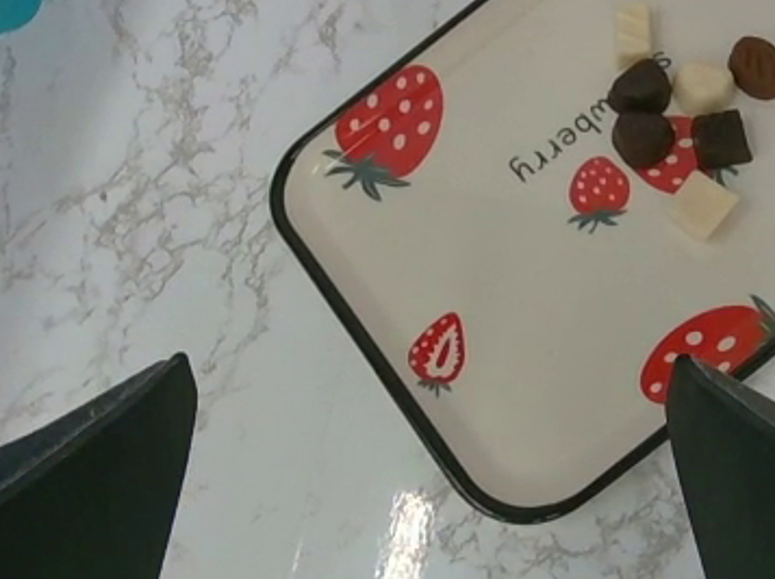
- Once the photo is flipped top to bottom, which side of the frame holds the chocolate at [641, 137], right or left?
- right
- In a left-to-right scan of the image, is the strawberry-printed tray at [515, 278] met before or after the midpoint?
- after
